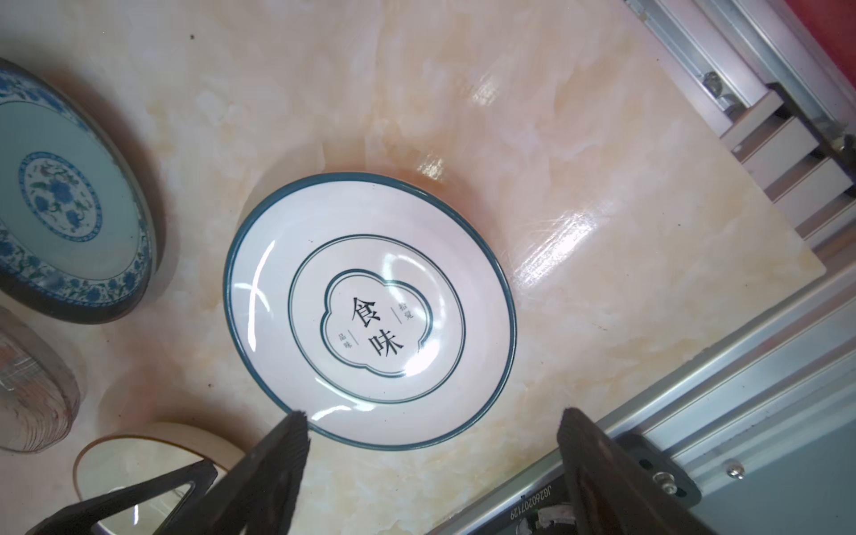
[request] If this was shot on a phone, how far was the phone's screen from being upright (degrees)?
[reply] 66
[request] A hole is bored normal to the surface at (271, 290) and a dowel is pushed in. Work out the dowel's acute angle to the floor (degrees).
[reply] 69
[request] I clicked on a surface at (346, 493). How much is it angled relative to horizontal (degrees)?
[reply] 0
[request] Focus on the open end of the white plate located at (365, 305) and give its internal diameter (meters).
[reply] 0.169
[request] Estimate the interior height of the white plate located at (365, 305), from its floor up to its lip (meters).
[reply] 0.015
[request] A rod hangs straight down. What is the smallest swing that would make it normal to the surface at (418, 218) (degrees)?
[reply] 29
